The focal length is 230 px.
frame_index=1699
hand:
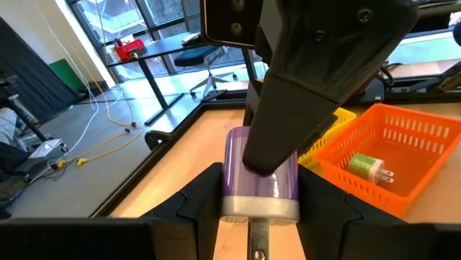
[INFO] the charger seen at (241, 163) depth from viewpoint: 8.8 centimeters
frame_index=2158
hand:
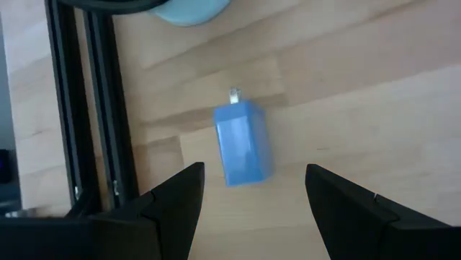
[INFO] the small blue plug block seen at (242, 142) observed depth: 15.4 centimeters
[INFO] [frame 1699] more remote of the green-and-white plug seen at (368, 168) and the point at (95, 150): the point at (95, 150)
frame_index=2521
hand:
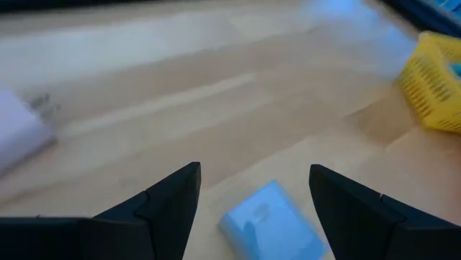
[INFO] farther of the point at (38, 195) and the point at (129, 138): the point at (129, 138)
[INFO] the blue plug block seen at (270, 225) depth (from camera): 14.4 centimeters
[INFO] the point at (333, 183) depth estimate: 8.4 centimeters
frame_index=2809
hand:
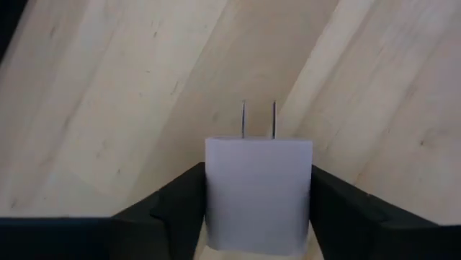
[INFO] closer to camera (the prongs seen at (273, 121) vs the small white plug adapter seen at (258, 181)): the small white plug adapter
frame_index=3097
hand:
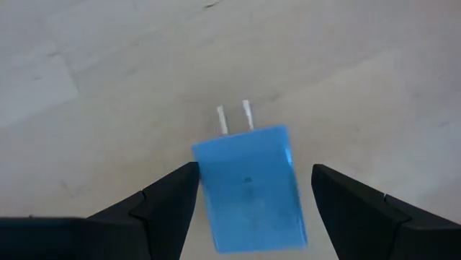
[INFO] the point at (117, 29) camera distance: 12.8 centimeters
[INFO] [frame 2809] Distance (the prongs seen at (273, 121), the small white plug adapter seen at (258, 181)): 3.3 centimeters
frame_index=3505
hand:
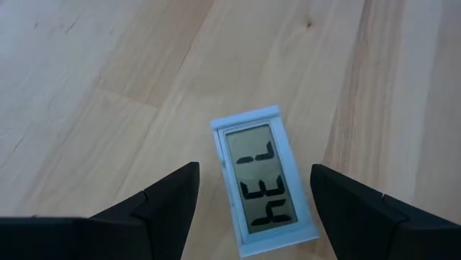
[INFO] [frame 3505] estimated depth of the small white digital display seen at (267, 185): 10.6 centimeters
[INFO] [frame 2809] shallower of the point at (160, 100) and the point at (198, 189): the point at (198, 189)
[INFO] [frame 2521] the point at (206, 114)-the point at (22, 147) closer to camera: the point at (22, 147)
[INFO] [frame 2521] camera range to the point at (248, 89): 24.3 centimeters
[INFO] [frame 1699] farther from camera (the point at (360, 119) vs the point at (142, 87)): the point at (142, 87)
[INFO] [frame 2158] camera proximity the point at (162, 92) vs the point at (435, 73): the point at (435, 73)
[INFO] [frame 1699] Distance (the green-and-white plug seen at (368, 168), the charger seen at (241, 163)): 27.0 centimeters
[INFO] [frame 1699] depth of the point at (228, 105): 61.2 centimeters
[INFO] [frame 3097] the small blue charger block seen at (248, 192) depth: 10.6 centimeters
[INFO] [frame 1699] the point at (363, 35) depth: 8.8 centimeters
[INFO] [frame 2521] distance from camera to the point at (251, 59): 27.2 centimeters
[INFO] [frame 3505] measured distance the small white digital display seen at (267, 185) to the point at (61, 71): 14.1 centimeters
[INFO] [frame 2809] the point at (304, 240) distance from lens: 8.8 centimeters
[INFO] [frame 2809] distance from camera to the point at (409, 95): 10.1 centimeters
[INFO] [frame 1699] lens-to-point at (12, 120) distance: 280.1 centimeters
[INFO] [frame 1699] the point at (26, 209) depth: 207.9 centimeters
